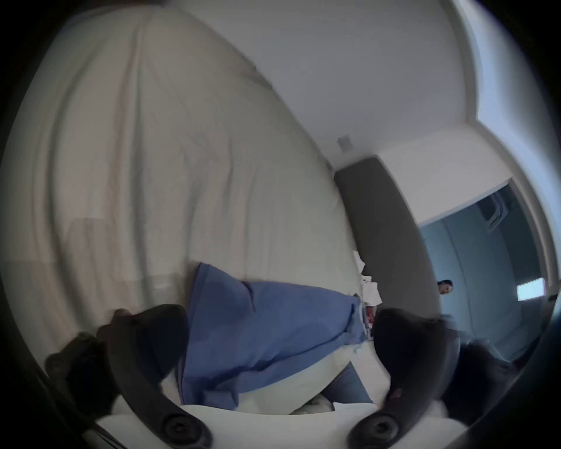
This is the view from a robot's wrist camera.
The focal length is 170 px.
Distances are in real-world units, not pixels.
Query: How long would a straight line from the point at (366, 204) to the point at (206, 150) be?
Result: About 129.1 centimeters
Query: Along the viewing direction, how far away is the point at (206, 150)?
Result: About 22.0 centimeters
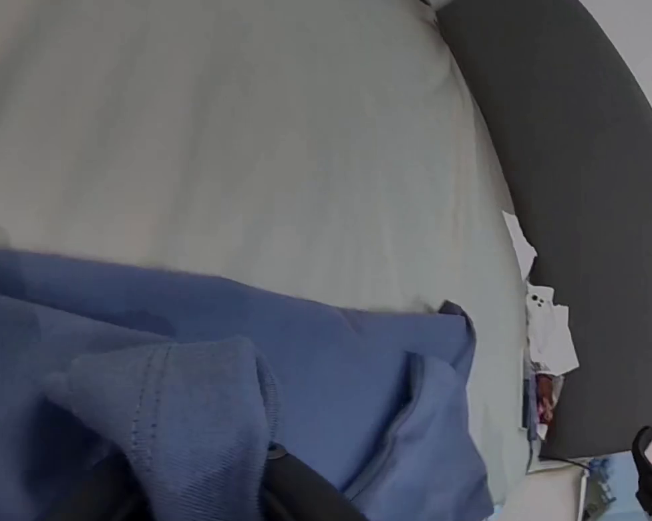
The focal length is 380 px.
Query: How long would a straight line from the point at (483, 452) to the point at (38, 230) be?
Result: About 54.1 centimeters
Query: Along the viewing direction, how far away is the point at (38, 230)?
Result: About 12.2 centimeters
